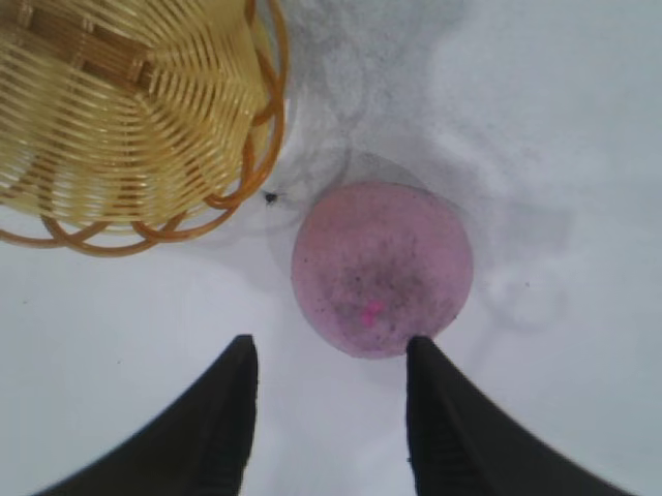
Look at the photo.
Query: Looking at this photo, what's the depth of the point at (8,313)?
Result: 0.213 m
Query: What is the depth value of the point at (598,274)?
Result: 0.203 m
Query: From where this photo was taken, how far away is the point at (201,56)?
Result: 0.168 m
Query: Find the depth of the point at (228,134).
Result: 0.168 m
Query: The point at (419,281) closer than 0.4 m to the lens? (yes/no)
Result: Yes
